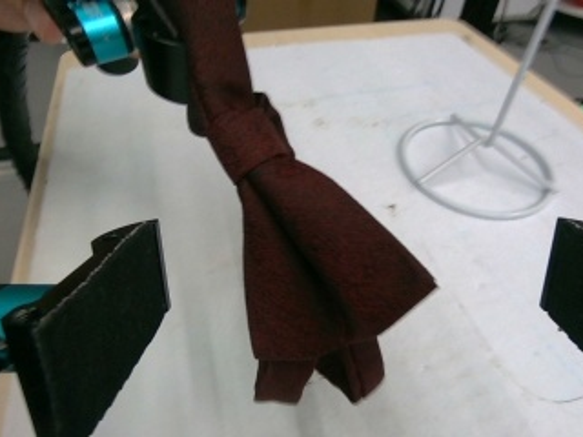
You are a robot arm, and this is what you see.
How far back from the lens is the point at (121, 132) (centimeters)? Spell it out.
thirty-eight centimetres
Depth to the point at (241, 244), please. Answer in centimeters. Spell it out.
twenty-nine centimetres
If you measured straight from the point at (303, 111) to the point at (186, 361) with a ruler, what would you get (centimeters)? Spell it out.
twenty-seven centimetres
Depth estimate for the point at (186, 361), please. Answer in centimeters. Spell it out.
twenty-three centimetres
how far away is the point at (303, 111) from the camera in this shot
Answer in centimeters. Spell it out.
forty-one centimetres
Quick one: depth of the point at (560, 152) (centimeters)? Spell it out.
thirty-seven centimetres
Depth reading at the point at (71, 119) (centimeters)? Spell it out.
thirty-nine centimetres
